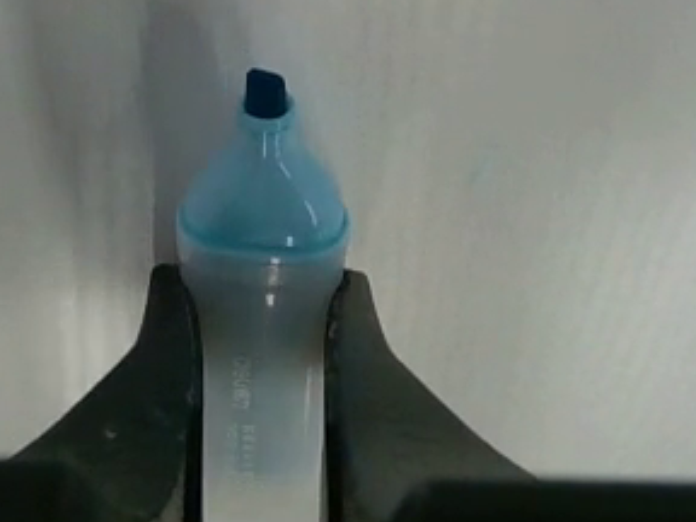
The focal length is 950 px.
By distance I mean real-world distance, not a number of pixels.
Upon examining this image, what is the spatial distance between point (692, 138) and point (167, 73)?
0.275 ft

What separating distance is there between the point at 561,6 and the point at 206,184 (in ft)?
0.180

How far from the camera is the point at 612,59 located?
13.8 cm

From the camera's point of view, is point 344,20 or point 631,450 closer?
point 344,20

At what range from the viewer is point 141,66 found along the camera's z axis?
0.407 ft

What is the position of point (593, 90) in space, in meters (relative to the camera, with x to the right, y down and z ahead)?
(0.036, -0.026, 0.142)

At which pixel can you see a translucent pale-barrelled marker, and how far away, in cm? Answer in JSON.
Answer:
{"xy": [262, 240], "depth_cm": 12.7}

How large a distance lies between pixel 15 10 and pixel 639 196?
10.3cm

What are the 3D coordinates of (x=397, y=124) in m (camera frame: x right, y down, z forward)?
(0.007, -0.020, 0.140)

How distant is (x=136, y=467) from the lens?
8.1 cm

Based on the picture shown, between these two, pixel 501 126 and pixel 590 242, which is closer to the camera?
pixel 501 126

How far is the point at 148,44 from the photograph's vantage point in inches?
4.79

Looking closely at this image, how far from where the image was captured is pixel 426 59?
0.132 m

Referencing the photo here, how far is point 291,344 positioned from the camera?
11.9 centimetres

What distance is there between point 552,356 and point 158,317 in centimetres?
9.0

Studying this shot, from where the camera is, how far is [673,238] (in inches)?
6.67

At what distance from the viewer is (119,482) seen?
0.076 m

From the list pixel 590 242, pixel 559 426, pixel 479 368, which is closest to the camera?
pixel 590 242
